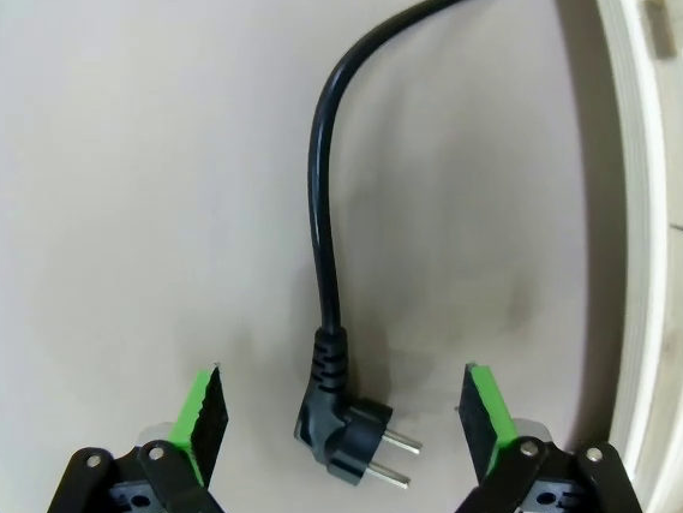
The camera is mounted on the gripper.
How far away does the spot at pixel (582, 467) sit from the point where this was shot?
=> 0.086 meters
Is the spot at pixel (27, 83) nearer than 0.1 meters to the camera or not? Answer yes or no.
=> No
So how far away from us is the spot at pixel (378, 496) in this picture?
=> 0.193 meters
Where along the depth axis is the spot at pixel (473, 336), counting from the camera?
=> 0.174 meters
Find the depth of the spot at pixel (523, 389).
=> 0.179 meters
